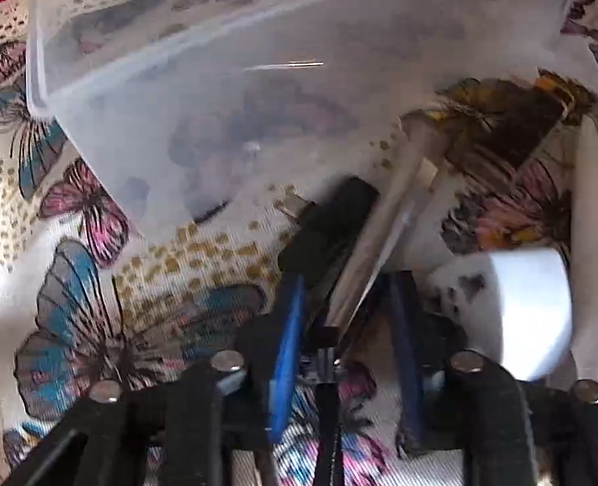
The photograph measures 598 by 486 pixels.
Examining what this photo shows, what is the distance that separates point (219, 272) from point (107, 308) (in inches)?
1.69

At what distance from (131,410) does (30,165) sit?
0.15 meters

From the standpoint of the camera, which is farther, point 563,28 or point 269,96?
point 563,28

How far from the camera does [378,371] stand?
0.391ft

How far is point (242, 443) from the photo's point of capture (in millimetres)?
68

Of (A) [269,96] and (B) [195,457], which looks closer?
(B) [195,457]

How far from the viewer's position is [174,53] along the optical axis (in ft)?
0.28

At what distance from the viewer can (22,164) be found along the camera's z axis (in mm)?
163

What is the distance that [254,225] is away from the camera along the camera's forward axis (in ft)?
0.47

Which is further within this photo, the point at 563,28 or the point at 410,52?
the point at 563,28

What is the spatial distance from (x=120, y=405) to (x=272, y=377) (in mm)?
32

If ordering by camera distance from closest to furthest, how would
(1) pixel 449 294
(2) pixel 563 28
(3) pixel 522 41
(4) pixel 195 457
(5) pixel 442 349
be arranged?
1. (4) pixel 195 457
2. (5) pixel 442 349
3. (1) pixel 449 294
4. (3) pixel 522 41
5. (2) pixel 563 28

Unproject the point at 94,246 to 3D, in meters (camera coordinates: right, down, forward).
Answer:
(-0.079, 0.004, 0.144)

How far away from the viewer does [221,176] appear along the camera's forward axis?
14.1cm

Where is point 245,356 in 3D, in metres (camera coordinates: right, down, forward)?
(-0.012, 0.025, 0.086)

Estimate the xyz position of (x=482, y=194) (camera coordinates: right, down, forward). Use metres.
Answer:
(0.071, -0.018, 0.146)

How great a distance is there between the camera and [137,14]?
0.726 feet

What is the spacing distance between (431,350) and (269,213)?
8.0 centimetres

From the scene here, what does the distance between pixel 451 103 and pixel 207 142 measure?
0.11m

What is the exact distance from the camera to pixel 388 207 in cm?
13.5

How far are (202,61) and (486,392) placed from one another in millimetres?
98

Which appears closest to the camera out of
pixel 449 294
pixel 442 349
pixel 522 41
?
pixel 442 349

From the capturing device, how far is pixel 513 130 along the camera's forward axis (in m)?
0.15
